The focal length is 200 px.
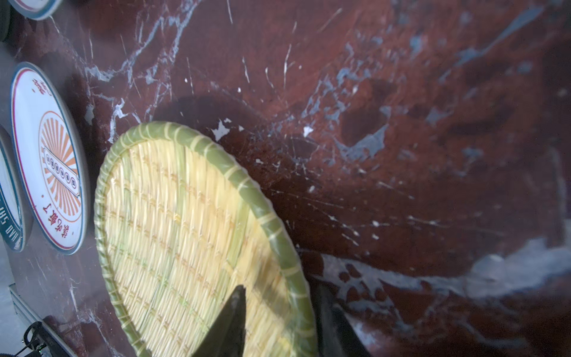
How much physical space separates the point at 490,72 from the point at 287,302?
0.348 ft

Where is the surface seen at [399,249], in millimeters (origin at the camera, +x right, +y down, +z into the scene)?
(49, 26, 81)

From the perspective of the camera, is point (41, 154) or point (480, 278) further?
point (41, 154)

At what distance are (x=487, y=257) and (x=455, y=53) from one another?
0.065 meters

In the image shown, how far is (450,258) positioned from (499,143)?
0.130 ft

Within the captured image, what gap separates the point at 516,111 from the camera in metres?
0.060

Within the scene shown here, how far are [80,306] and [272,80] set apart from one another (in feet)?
1.288

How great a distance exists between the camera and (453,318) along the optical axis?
7.6 centimetres

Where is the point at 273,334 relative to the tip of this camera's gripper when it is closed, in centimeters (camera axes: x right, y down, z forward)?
(-0.1, 2.0, 0.4)

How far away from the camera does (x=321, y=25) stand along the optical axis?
81 millimetres

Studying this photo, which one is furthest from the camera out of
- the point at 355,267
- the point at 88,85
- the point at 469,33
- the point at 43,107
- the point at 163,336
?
the point at 43,107

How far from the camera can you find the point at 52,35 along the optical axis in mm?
190

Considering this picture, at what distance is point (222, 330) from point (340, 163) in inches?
2.87

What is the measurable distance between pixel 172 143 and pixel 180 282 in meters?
0.090

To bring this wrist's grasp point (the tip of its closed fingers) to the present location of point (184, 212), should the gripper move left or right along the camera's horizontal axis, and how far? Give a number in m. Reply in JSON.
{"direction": "left", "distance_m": 0.056}

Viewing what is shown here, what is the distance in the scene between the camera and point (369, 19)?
0.241 feet

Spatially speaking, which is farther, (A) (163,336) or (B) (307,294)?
(A) (163,336)

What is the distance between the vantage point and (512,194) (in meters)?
0.063

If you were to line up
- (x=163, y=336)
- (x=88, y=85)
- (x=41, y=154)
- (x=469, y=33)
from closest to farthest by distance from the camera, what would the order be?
(x=469, y=33)
(x=163, y=336)
(x=88, y=85)
(x=41, y=154)

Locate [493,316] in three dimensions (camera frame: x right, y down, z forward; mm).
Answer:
(75, 44, 70)

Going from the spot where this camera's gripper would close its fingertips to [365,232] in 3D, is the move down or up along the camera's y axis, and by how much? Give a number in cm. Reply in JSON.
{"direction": "up", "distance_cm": 3.0}

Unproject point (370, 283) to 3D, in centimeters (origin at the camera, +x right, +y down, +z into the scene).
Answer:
(4.1, 4.3, 8.8)

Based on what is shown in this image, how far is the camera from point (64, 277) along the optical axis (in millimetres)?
295

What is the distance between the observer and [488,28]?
0.060 metres

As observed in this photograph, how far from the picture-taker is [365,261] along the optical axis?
0.088 metres

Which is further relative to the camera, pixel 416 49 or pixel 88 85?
pixel 88 85

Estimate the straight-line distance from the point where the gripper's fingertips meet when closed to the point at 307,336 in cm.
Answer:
2.1
